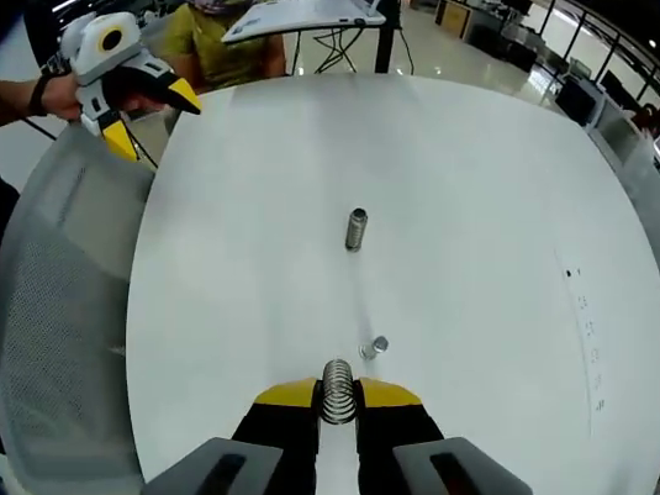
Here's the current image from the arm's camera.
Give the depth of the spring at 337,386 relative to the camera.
4 inches
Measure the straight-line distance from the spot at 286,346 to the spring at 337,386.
5 inches
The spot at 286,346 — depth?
9 inches
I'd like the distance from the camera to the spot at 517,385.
8 inches
